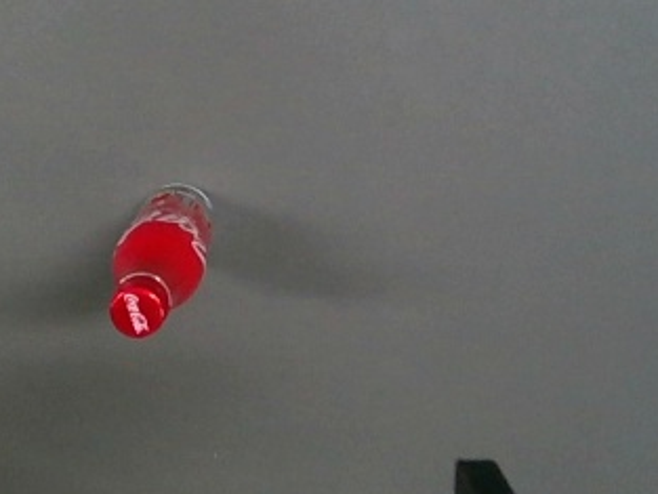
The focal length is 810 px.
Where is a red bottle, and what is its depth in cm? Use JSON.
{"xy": [160, 251], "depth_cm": 43.8}
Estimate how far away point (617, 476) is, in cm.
61.9
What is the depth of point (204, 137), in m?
0.562
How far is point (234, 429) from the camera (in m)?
0.611
